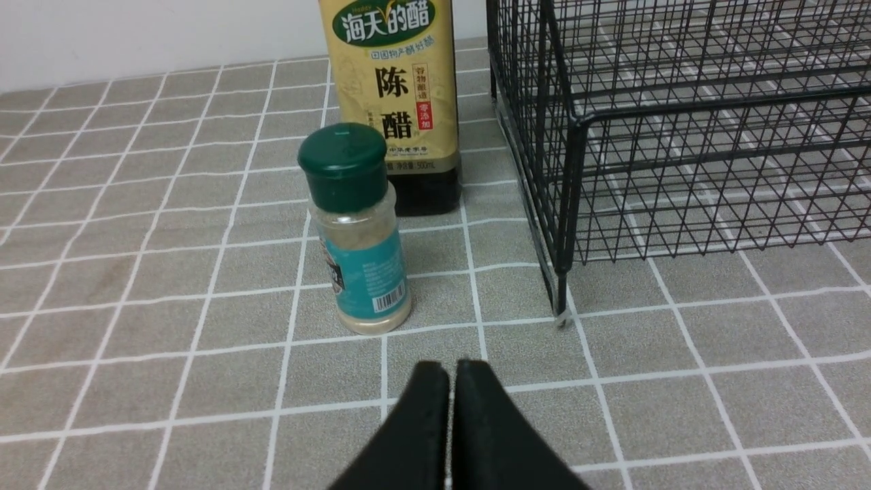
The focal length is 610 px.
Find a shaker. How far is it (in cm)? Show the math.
Position in the image: (356, 227)
Endpoints: (320, 238), (396, 218)
Span in pixels = sqrt((396 - 320)**2 + (238 - 218)**2) = 79 px
True span ~ 3.4 cm
Depth = focal length * true span / span in pixels = 610 * 3.4 / 79 = 26.3 cm
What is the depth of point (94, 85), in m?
0.538
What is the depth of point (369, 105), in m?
0.313
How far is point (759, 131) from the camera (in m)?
0.415
